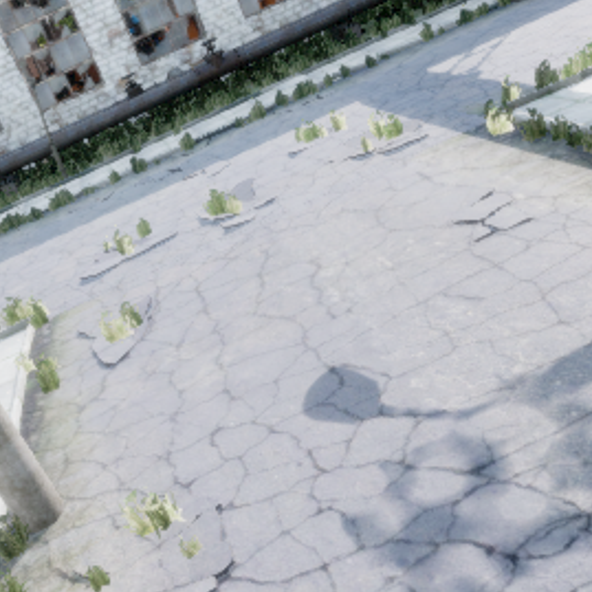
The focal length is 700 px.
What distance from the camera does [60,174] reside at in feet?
77.9

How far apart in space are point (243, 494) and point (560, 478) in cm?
265

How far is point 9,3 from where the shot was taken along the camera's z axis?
4259cm

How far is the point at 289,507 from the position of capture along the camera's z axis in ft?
19.8

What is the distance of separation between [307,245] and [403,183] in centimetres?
209

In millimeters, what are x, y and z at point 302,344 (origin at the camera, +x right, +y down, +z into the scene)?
(45, 606, 8478)

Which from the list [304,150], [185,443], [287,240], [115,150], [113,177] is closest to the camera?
[185,443]

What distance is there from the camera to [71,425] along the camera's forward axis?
28.0 feet

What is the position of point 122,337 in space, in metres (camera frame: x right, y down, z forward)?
(-2.64, 0.65, 10.33)

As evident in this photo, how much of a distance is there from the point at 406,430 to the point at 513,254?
3220 millimetres

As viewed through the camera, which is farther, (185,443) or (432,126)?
(432,126)

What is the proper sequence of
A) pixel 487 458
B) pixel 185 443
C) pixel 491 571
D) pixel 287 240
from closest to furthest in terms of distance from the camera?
pixel 491 571 < pixel 487 458 < pixel 185 443 < pixel 287 240

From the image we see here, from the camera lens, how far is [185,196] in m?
16.2

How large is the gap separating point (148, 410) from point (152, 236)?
22.3 feet

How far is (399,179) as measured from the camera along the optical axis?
40.5 ft

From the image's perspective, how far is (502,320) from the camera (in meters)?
7.59

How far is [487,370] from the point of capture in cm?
690

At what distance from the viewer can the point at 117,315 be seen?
11175mm

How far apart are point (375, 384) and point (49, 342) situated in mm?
6319

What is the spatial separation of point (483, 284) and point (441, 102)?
8184 millimetres

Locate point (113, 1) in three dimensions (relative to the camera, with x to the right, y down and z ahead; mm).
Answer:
(-7177, -11255, 27753)

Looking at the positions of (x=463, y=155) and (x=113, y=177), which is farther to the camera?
(x=113, y=177)

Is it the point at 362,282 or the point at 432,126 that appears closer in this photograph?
the point at 362,282
